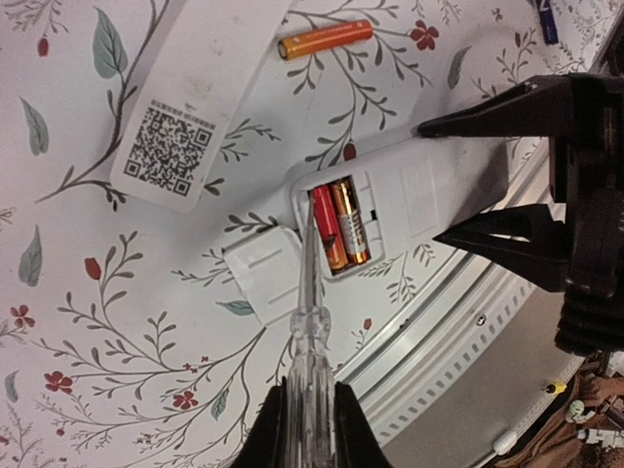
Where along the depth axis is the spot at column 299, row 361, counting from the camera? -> 4 inches
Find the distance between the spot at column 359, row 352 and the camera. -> 8 inches
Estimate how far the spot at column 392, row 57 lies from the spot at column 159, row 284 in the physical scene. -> 6 inches
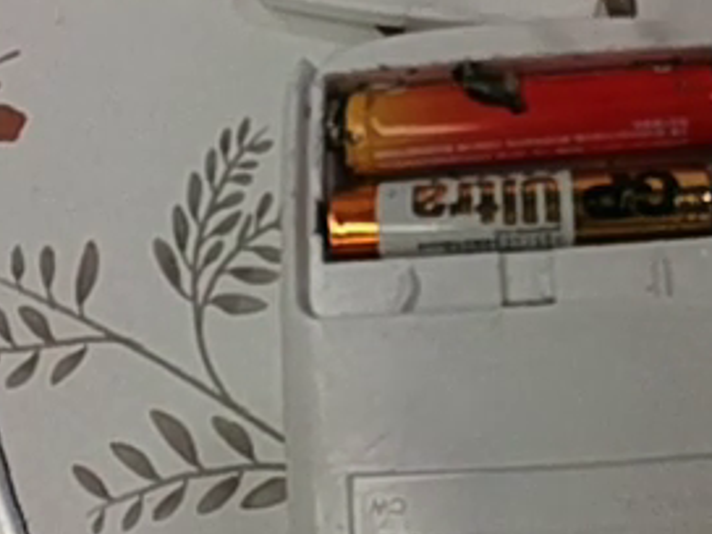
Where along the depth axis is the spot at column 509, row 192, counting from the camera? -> 4 inches
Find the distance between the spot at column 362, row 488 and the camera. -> 3 inches
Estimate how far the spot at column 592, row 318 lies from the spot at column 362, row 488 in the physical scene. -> 1 inch
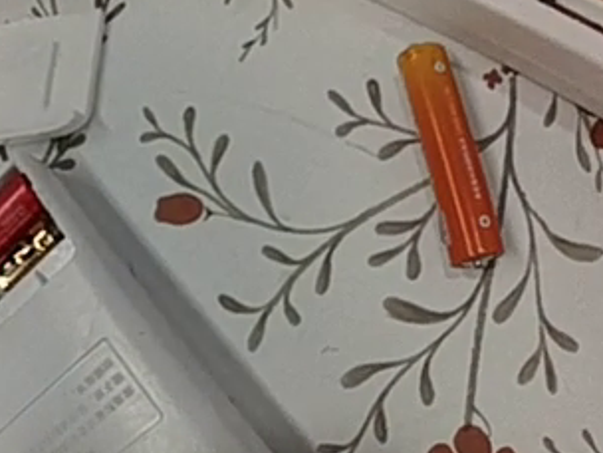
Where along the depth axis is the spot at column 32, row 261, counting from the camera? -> 5 inches
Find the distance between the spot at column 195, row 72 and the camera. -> 6 inches
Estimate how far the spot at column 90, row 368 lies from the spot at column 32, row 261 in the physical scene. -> 1 inch
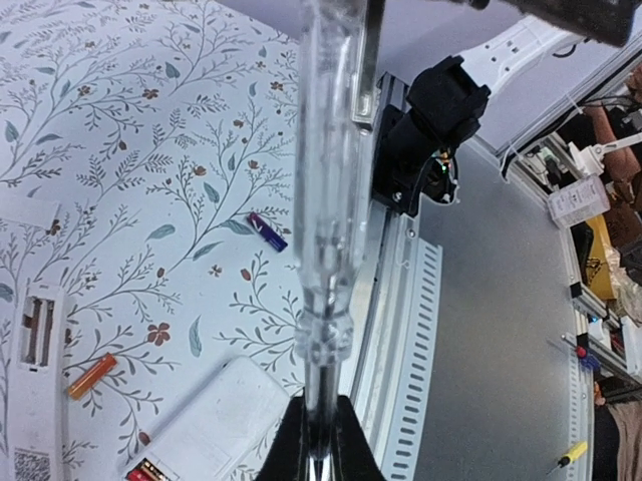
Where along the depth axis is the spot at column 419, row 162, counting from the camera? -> 16 inches
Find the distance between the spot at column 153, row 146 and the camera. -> 11 inches
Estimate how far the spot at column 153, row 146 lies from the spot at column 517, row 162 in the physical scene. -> 29 inches
